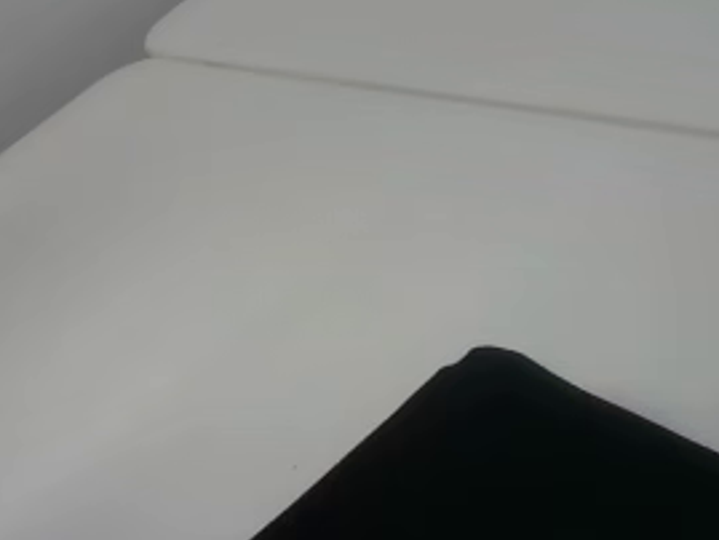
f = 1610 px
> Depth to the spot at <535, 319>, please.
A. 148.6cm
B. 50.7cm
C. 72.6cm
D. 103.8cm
B
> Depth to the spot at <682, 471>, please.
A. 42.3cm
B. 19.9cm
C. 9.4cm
A
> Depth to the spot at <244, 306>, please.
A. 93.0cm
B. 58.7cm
B
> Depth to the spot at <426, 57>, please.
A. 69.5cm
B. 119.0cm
A
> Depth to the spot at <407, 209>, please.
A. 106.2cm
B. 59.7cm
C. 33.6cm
B
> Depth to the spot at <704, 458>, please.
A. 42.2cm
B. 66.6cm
A
